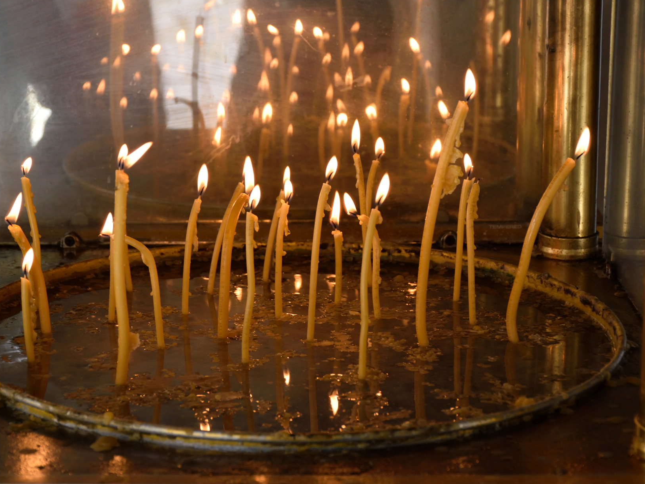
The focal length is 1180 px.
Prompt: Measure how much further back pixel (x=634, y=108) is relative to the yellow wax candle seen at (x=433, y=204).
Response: 21.2 cm

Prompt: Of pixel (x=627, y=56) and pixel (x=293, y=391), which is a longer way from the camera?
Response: Pixel (x=627, y=56)

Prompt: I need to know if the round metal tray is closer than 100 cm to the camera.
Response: Yes

